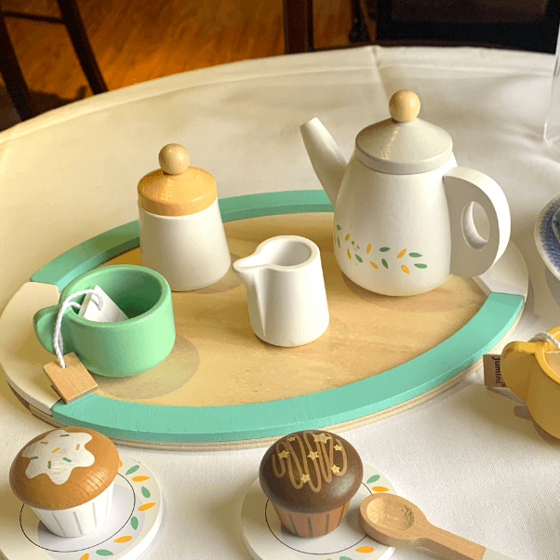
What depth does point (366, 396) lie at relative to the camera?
2.05 feet

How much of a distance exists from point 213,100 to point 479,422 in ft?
2.22

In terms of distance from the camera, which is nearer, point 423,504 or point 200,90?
point 423,504

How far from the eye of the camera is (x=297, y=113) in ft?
3.54

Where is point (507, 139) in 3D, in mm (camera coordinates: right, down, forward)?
(299, -185, 1011)

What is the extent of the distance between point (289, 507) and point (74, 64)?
8.89ft

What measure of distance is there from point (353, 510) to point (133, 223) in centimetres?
44

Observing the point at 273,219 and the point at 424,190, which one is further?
the point at 273,219

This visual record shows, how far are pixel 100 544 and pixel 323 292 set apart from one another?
27 centimetres

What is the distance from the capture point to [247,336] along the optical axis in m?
0.70

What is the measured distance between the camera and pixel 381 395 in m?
0.63

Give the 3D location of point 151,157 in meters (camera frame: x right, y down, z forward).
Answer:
(-0.17, -0.16, 1.01)

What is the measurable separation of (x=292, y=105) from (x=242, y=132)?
3.8 inches

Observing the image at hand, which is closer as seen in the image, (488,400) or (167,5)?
(488,400)

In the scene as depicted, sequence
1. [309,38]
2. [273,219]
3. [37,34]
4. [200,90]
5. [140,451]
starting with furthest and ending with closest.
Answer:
[37,34]
[309,38]
[200,90]
[273,219]
[140,451]

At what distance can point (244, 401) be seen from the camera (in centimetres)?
63

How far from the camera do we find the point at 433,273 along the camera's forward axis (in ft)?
2.29

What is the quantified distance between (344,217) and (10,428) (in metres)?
0.34

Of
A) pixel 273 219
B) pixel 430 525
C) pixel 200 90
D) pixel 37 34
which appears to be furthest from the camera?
pixel 37 34

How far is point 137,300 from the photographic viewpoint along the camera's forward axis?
2.21ft

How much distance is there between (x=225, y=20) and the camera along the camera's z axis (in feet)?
10.3

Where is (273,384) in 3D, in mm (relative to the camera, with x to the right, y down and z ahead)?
(-6, 88, 648)

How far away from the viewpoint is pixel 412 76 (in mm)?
1152
